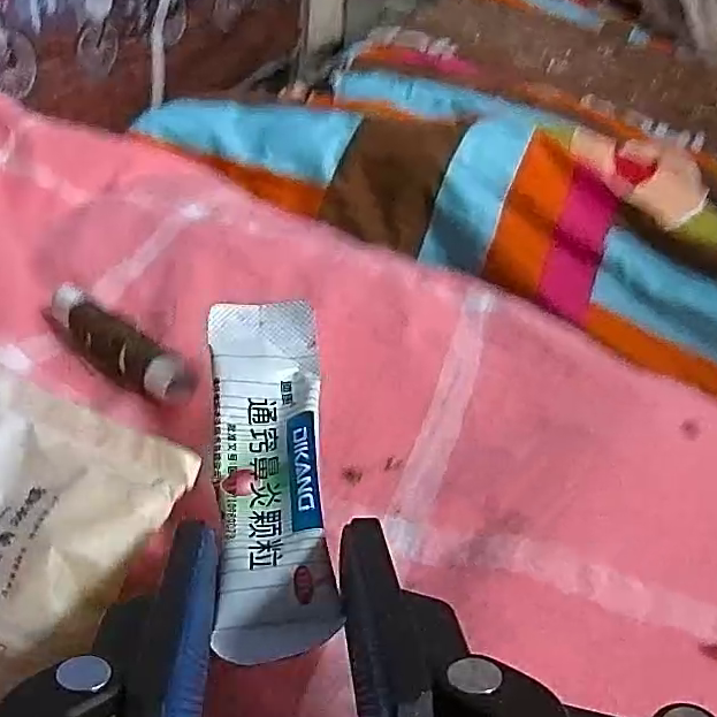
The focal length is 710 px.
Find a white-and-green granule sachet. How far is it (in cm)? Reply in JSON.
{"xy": [267, 477], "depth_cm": 12.6}
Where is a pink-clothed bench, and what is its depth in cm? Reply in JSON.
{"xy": [563, 510], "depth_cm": 14.6}
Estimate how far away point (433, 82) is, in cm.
72.9
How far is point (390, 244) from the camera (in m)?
0.47
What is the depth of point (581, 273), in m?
0.43
